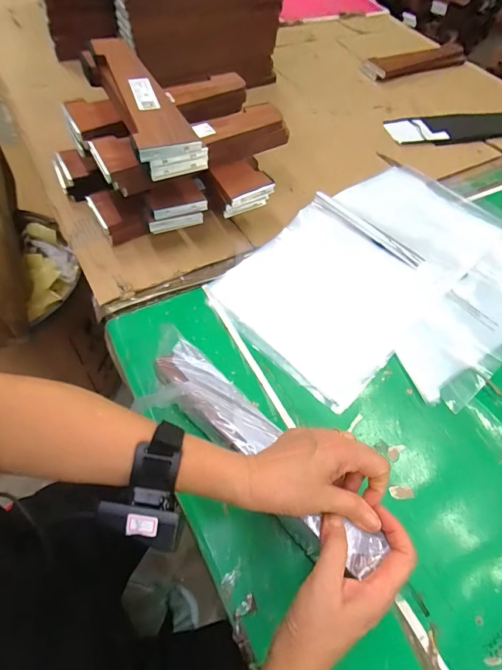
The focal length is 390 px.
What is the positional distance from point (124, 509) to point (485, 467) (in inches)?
16.35

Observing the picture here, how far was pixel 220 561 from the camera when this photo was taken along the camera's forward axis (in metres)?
0.395

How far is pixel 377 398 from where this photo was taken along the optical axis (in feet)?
1.670

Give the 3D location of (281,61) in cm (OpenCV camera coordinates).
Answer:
(7.5, -67.5, 95.8)

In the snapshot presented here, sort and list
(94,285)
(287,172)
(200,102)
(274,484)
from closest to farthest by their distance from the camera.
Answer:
(274,484) → (94,285) → (200,102) → (287,172)

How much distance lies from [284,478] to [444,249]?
0.523m

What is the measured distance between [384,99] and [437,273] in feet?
1.763

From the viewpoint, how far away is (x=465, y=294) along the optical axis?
0.616 metres

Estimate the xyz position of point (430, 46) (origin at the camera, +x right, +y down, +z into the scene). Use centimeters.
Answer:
(48.9, -78.4, 105.4)

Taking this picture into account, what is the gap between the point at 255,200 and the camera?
0.606m

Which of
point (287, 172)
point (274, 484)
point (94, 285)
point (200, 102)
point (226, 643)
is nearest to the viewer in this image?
point (274, 484)

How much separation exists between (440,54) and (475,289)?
0.784 meters

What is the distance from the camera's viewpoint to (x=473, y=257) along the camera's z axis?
656 millimetres

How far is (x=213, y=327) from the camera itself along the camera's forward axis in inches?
21.97

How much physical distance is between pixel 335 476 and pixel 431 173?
686 mm

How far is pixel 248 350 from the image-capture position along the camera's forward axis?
1.759 feet

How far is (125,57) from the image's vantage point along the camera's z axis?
1.923 feet

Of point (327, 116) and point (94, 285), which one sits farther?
point (327, 116)

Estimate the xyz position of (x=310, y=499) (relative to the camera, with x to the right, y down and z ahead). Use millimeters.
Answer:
(50, 137, 323)

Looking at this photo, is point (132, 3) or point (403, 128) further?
point (403, 128)

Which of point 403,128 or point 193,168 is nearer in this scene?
point 193,168

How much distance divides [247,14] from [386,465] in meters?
0.888

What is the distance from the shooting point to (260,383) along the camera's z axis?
0.505 meters
